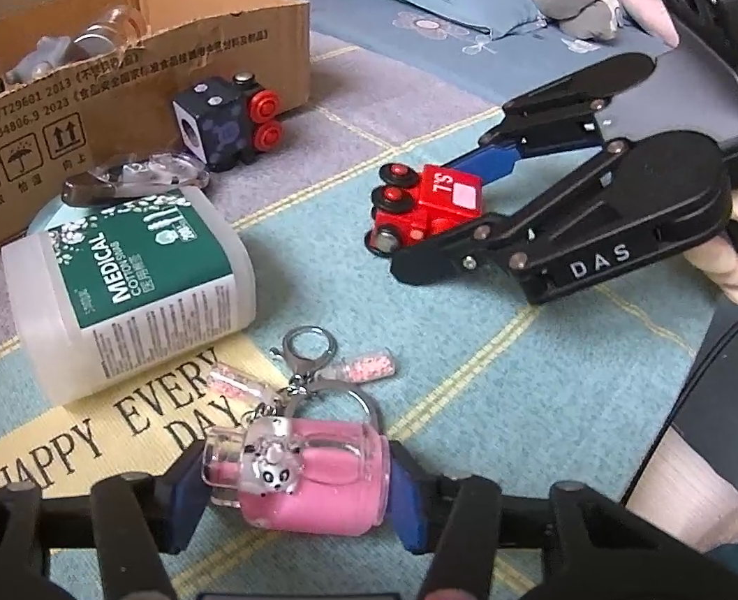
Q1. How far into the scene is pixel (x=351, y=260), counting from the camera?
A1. Approximately 23.2cm

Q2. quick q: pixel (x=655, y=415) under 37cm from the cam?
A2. Yes

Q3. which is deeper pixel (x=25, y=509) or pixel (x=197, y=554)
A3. Pixel (x=197, y=554)

